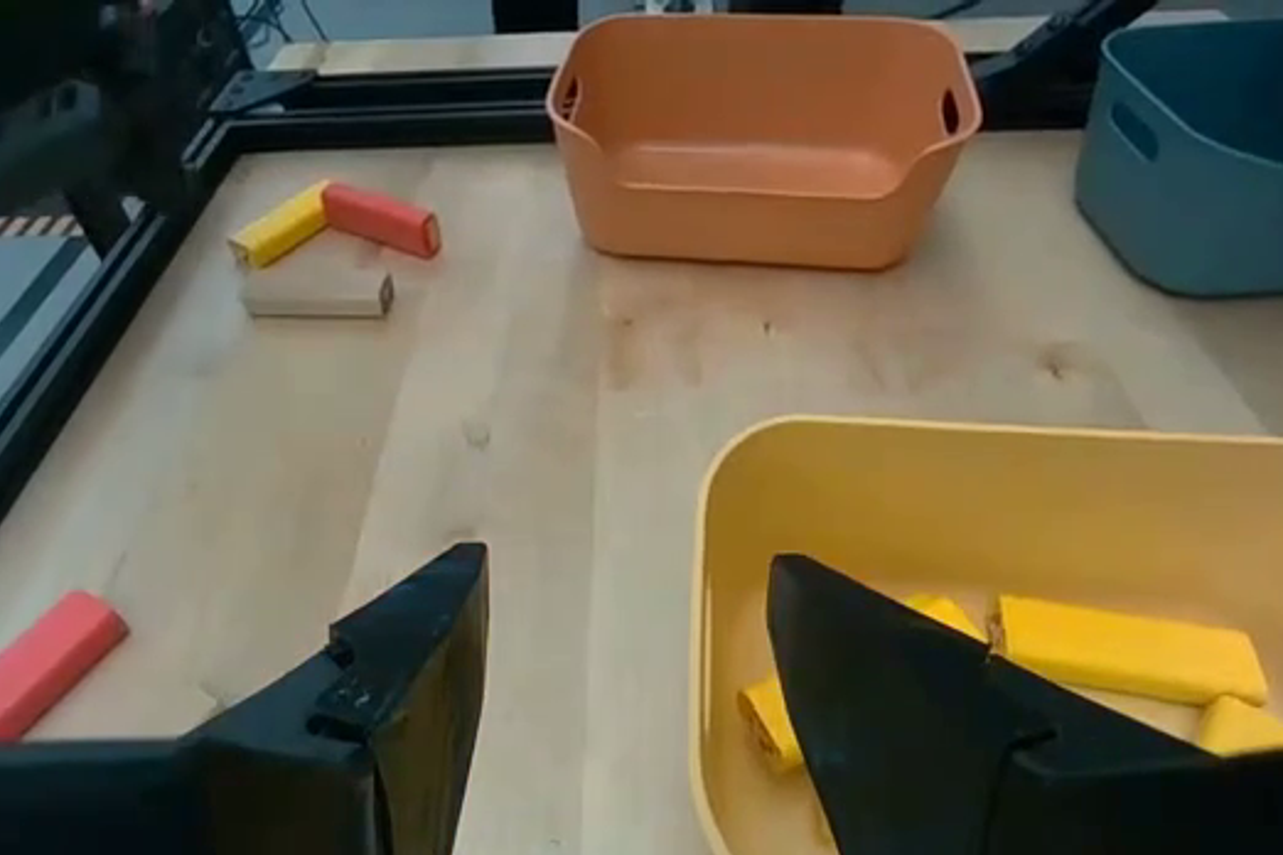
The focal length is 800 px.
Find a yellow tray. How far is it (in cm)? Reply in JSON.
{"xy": [1146, 524], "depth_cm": 25.2}
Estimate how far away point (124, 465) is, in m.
0.361
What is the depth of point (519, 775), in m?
0.259
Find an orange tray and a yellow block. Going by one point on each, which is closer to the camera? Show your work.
Orange tray: pixel (763, 133), depth ~ 49.1 cm
Yellow block: pixel (1173, 662), depth ~ 25.2 cm
Comparison: 25.2 < 49.1
Answer: yellow block
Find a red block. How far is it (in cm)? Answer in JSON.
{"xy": [33, 674], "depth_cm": 27.6}
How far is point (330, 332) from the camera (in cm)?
41.5
